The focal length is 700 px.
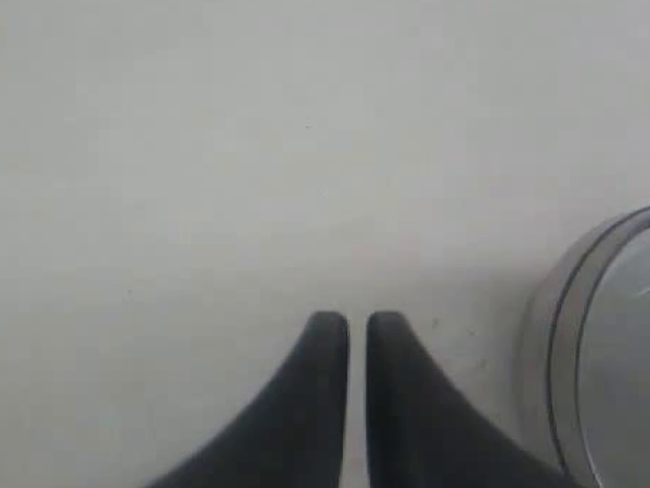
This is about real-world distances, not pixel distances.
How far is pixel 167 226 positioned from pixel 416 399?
221mm

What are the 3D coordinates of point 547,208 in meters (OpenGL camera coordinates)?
(0.104, 0.016, -0.325)

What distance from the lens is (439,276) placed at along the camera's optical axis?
0.31 m

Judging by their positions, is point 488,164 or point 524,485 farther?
point 488,164

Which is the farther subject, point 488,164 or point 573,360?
point 488,164

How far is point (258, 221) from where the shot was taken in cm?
29.9

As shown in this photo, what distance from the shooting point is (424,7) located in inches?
13.04

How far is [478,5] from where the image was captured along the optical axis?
1.106 feet

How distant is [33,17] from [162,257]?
0.367ft

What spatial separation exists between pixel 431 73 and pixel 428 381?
257 millimetres

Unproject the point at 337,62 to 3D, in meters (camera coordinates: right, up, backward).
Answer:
(0.006, 0.083, -0.318)

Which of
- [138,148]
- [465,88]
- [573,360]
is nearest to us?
[573,360]

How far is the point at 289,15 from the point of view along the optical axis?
1.041ft

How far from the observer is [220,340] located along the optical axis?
0.944ft

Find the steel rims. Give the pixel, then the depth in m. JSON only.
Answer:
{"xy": [554, 332], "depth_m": 0.242}

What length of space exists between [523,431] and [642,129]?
0.533 feet

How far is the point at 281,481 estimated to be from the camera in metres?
0.07

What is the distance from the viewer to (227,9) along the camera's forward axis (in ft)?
1.02
